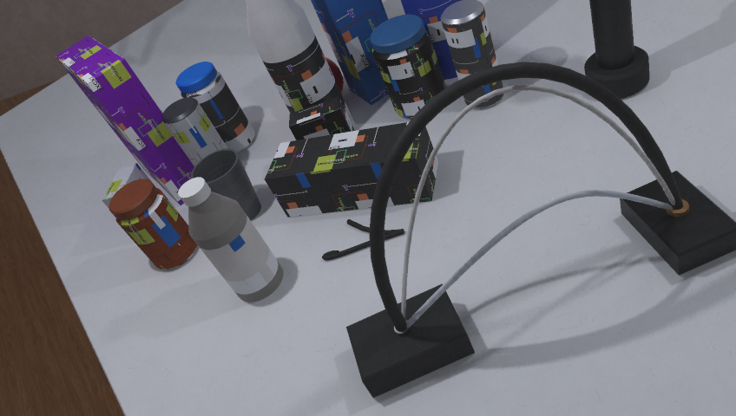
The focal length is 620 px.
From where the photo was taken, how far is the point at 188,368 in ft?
2.201

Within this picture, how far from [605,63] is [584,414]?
42.1 centimetres

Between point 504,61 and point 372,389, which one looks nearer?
point 372,389

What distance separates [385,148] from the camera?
711 millimetres

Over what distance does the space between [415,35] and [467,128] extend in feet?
0.445

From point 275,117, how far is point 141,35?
68.6 centimetres

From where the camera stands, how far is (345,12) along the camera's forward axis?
0.826 meters

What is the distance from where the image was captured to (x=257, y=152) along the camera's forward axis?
935 mm

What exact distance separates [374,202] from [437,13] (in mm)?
439

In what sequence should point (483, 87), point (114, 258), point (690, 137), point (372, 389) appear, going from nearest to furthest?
point (372, 389) → point (690, 137) → point (483, 87) → point (114, 258)

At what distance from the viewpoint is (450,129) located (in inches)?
19.90

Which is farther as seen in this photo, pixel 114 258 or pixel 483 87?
pixel 114 258

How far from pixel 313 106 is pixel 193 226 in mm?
251

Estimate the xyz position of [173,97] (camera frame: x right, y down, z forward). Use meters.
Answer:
(-0.370, -0.210, 1.176)

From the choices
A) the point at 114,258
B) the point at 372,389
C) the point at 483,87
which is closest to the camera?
the point at 372,389

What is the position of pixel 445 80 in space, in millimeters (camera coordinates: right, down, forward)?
(112, -185, 897)

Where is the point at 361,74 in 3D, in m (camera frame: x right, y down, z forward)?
(-0.009, -0.191, 0.883)

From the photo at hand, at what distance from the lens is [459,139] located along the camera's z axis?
0.789m

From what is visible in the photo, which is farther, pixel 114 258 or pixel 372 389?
pixel 114 258

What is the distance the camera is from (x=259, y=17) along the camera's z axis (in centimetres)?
74.8

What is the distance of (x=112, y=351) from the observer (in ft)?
2.403

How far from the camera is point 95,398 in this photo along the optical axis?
2.003 m

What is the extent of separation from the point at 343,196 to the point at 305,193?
0.047 meters
